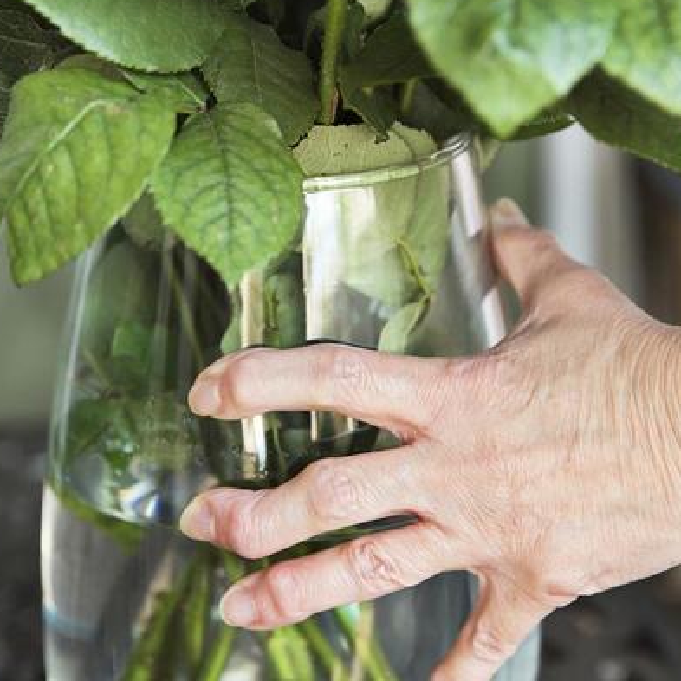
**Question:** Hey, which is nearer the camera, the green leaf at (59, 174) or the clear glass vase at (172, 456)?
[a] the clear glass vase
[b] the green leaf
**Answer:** [b]

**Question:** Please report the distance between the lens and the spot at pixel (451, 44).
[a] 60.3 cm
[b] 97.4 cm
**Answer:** [a]

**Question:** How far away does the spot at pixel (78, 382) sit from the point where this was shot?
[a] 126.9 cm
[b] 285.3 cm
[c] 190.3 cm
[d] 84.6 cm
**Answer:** [d]

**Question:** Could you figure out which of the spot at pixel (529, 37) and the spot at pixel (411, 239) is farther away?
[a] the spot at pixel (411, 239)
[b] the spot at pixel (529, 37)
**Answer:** [a]

